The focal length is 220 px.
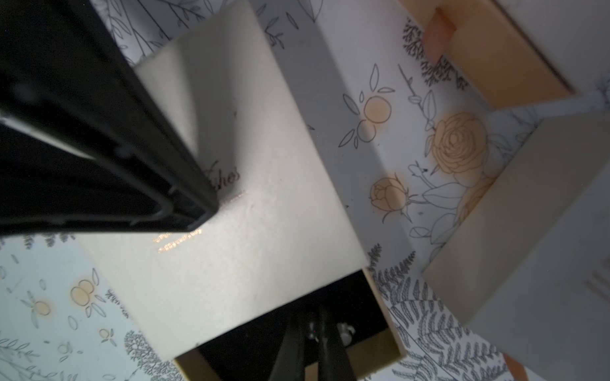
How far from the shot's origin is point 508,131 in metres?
0.106

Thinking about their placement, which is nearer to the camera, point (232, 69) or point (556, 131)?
point (232, 69)

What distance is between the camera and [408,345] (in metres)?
0.128

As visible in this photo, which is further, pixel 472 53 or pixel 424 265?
pixel 424 265

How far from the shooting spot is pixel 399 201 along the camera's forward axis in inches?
4.44

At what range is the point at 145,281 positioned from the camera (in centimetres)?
8.5

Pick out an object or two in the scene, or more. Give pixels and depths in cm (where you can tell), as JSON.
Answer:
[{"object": "earrings", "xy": [344, 330]}, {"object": "jewelry box", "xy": [246, 217], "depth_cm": 7.9}, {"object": "drawer", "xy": [369, 352], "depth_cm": 9.5}]

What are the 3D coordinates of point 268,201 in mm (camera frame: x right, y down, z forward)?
(-13, 4, 78)

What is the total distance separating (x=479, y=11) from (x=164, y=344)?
0.158 metres

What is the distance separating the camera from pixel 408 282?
121 millimetres

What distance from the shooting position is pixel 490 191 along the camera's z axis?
0.356ft

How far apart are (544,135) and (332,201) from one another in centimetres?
10.5

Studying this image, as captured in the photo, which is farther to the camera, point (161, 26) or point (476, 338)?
point (476, 338)

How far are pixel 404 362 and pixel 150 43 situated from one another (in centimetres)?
20.5

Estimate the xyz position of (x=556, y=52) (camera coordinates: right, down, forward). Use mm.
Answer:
(79, -40, 68)

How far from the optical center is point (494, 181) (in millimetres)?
111

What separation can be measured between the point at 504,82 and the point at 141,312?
0.165m

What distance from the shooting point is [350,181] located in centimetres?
11.1
